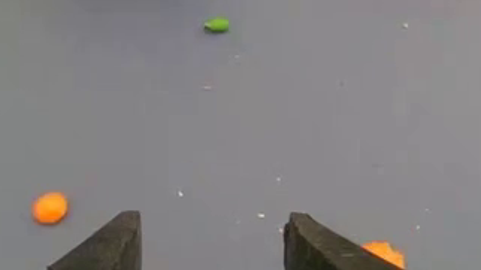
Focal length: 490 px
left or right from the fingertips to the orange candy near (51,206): left
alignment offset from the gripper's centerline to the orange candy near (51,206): left 2.4 in / down 1.6 in
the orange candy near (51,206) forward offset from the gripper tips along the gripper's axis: 3.4 in
